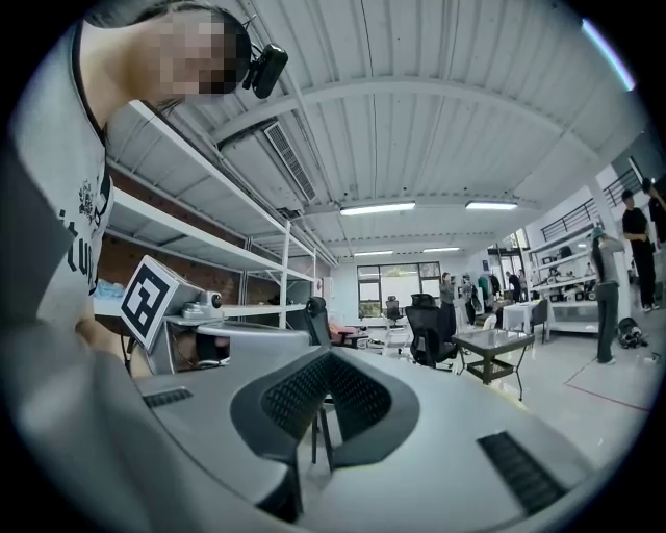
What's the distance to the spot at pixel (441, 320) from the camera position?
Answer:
Close to 1.36 meters.
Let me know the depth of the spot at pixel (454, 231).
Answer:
It's about 3.50 meters away.
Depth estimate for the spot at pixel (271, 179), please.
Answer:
1.62 meters or so.
